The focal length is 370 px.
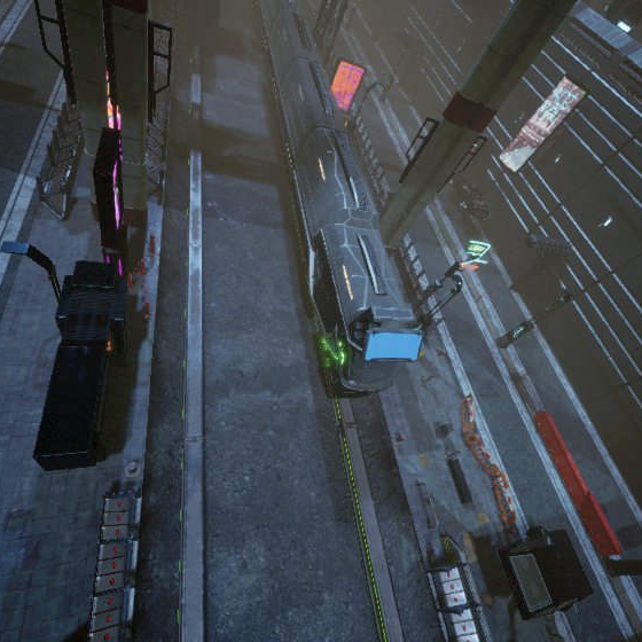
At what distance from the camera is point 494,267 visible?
28.1 meters

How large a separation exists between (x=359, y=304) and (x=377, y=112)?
92.1 feet

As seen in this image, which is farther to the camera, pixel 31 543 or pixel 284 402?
pixel 284 402

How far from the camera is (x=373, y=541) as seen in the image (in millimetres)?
14473

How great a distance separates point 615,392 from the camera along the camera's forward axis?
2121 cm

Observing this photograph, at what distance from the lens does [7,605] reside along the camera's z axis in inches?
400

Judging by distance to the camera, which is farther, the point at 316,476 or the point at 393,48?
the point at 393,48

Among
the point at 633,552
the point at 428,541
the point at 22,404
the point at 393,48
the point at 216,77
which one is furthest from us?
the point at 393,48

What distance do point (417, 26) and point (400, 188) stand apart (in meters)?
34.4

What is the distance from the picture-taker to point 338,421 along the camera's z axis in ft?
56.8

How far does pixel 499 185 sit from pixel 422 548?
27.2 metres

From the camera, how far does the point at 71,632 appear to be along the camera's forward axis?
1028 centimetres

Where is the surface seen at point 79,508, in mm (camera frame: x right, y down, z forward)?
(-7375, 5731, 11713)

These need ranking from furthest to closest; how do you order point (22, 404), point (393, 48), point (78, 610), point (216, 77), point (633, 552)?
point (393, 48) > point (216, 77) > point (633, 552) > point (22, 404) > point (78, 610)

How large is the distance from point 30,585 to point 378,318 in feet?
42.3

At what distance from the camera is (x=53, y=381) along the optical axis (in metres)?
9.88

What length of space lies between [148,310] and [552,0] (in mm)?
19489

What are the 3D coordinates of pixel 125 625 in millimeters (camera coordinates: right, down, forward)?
(-5366, 8381, 10569)

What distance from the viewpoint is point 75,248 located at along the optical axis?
16.4m

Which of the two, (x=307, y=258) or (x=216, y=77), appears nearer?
(x=307, y=258)

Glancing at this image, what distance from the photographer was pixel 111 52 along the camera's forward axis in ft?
40.4

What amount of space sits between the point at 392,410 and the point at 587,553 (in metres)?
11.3

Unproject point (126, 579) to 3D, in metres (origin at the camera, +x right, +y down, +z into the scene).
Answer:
(-5.61, 7.48, 11.08)
